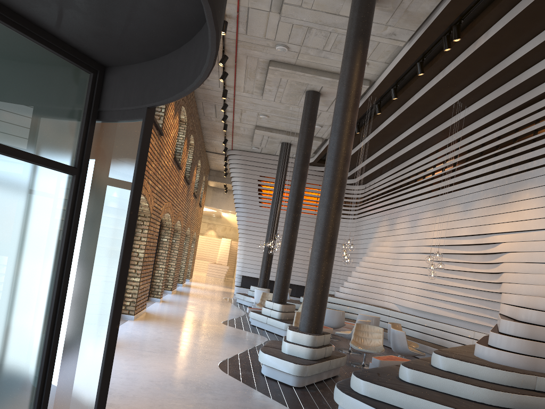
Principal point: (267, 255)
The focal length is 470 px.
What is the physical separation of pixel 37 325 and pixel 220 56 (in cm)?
937

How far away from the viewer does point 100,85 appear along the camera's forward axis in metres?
2.96

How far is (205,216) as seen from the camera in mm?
40488

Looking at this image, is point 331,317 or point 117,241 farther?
point 331,317

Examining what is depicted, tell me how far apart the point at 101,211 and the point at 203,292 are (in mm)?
16517

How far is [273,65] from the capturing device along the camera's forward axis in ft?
34.6

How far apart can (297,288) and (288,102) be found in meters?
9.49

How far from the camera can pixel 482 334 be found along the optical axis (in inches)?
395

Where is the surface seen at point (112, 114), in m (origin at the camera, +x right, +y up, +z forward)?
(-0.97, 0.88, 2.93)

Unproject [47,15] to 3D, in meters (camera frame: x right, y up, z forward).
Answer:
(-1.11, 1.21, 2.38)

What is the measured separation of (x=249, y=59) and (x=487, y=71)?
502 cm

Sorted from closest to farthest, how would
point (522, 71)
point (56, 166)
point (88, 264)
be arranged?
point (56, 166) → point (88, 264) → point (522, 71)

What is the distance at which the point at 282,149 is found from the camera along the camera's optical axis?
666 inches

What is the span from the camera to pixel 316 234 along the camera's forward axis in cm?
718

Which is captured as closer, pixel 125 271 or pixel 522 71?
pixel 125 271

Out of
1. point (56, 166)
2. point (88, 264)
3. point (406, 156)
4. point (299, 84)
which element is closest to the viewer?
point (56, 166)

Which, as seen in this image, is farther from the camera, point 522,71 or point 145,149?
point 522,71

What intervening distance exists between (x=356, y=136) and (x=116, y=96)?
12553 mm

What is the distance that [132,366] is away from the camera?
6.25 m

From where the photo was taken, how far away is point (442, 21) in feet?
24.8

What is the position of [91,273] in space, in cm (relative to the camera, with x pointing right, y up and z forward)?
(-110, -12, 293)

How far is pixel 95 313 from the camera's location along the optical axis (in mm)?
2869

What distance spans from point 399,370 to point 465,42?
233 inches
